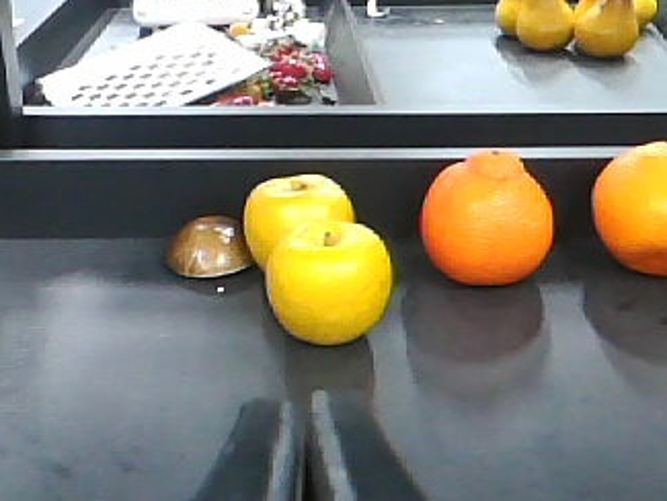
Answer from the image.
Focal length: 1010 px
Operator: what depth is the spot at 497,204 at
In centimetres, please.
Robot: Depth: 71.6 cm.
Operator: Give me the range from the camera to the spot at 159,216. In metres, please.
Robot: I'd estimate 0.813 m.
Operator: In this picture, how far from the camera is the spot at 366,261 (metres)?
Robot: 0.658 m.
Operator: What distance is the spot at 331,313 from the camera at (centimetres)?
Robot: About 64.8 cm from the camera.
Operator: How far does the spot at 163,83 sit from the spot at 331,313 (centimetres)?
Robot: roughly 52.6 cm
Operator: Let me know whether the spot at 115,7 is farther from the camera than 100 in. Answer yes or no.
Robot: No.
